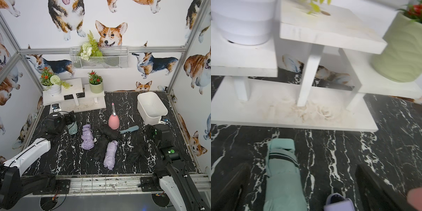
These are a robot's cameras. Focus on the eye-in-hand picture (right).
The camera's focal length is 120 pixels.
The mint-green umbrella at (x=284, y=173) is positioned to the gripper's left.
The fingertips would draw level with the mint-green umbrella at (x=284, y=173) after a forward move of 7 cm.
